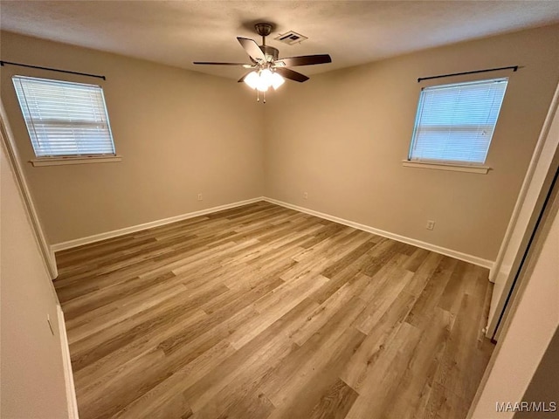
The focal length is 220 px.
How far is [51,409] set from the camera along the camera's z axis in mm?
875

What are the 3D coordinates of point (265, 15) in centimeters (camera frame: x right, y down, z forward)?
(-12, -166, 190)

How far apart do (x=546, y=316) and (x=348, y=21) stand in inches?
95.9

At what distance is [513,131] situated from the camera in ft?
7.40

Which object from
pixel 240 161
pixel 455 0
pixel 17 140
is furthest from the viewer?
pixel 240 161

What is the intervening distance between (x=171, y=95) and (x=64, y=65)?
3.94ft

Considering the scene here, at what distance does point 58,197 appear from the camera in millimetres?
2807

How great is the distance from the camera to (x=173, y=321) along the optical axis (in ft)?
5.93

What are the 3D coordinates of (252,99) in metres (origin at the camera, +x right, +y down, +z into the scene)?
(-0.53, -2.19, 4.44)

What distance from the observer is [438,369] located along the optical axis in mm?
1455

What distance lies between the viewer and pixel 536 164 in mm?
1813

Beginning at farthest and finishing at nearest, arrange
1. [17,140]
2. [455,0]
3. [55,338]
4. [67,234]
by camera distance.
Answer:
[67,234] > [17,140] > [455,0] > [55,338]

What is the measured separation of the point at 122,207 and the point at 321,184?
10.6ft

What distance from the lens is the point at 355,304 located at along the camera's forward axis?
2018 mm

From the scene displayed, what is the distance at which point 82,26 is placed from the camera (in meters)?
2.13

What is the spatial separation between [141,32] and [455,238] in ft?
14.0

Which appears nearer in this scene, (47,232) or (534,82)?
(534,82)

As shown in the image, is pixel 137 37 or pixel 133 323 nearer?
pixel 133 323

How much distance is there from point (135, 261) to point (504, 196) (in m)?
4.24

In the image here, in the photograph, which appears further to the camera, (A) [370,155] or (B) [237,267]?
(A) [370,155]

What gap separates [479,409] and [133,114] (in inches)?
167

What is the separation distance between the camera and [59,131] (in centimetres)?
271

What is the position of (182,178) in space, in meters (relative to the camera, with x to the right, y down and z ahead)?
(-1.69, -0.54, 3.86)
